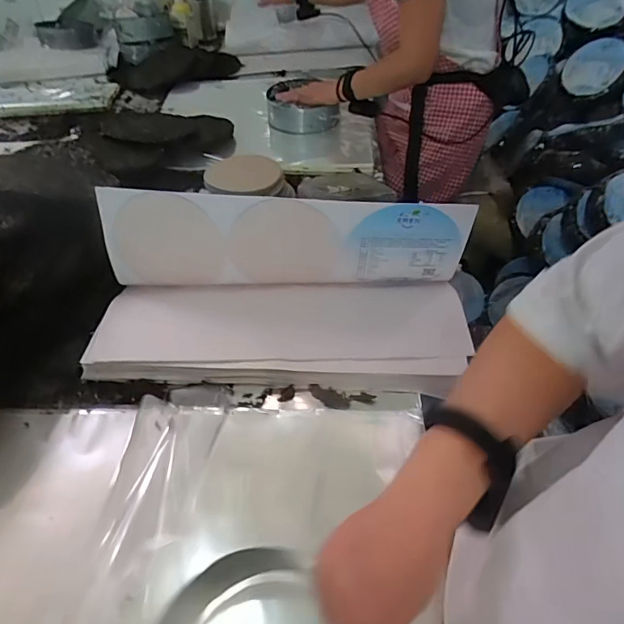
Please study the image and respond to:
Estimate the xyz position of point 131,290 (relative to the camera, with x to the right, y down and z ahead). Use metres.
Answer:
(-0.275, -0.031, 0.708)

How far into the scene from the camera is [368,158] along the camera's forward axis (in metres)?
1.06

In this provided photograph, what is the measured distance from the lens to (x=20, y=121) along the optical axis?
128.0 cm

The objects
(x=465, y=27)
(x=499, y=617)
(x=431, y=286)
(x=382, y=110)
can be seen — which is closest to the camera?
(x=499, y=617)

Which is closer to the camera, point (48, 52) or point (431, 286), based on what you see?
point (431, 286)

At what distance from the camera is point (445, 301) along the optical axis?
686mm

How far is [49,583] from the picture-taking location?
43.1 centimetres

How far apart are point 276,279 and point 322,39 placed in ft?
3.91

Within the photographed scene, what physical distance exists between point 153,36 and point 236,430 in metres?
1.52

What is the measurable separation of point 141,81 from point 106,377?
111.5 cm

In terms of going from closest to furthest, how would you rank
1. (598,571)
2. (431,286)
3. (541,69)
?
(598,571), (431,286), (541,69)

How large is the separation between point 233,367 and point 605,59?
1266 mm

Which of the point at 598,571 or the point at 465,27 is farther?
the point at 465,27

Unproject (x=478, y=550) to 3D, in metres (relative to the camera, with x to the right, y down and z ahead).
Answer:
(0.132, 0.191, 0.364)

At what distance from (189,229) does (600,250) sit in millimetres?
492

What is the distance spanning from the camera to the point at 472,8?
0.93 m

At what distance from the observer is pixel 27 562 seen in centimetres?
44.4

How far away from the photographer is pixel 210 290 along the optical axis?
0.71 m

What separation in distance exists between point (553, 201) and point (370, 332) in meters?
0.79

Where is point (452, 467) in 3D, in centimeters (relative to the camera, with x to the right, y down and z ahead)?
(9.9, 11.1, 32.6)

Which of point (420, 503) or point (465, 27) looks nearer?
point (420, 503)

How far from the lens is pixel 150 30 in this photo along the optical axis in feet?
5.05

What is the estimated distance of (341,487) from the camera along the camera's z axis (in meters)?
0.52
